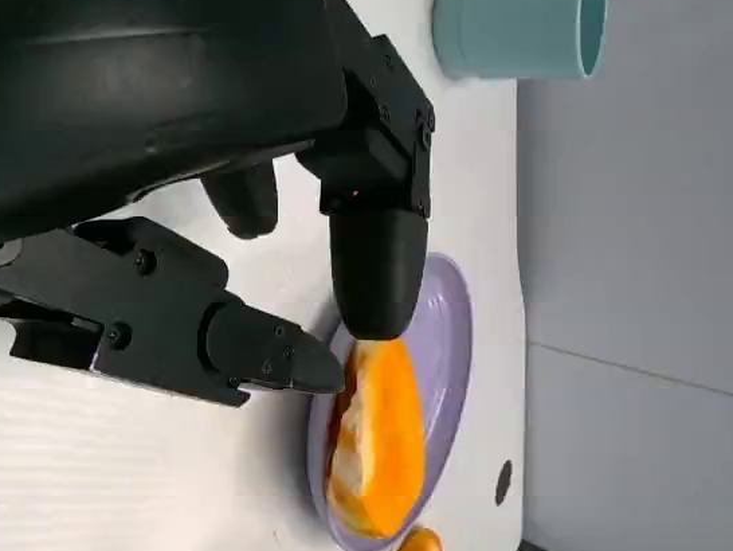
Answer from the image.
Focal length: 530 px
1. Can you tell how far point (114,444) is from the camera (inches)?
7.8
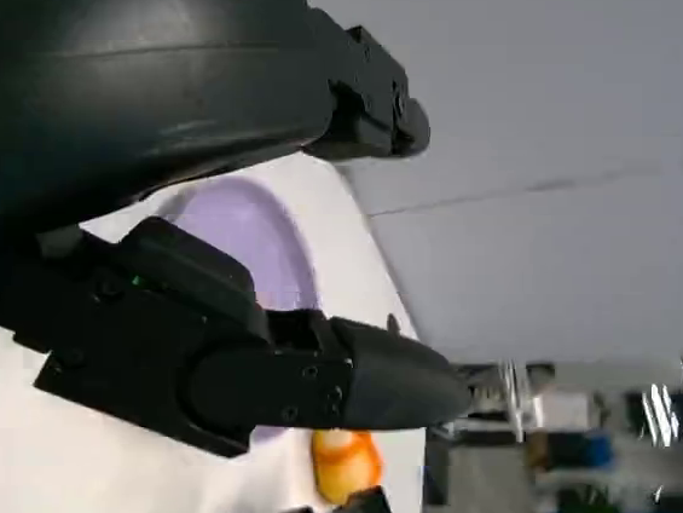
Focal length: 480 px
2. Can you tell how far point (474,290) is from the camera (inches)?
27.8
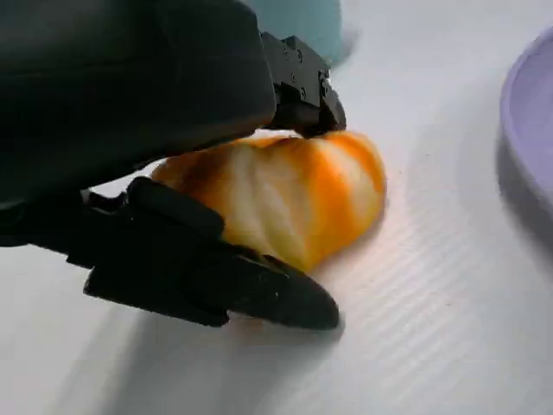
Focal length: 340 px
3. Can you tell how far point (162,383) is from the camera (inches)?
5.6
